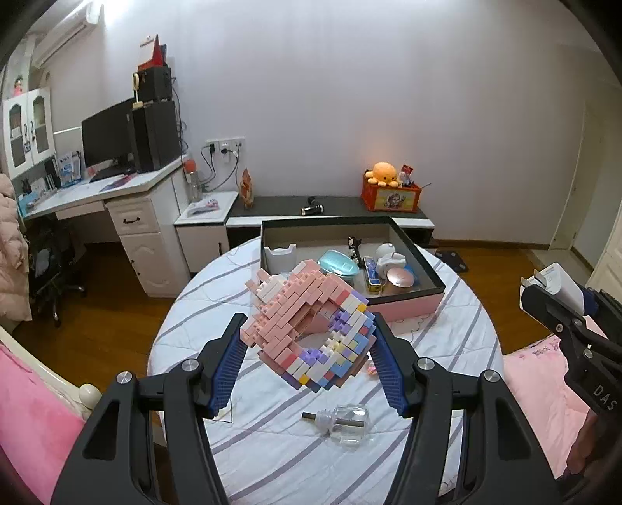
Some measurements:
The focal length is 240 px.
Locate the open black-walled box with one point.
326,232
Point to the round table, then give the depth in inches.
271,446, 7.8 inches
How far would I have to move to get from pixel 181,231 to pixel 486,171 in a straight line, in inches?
86.4
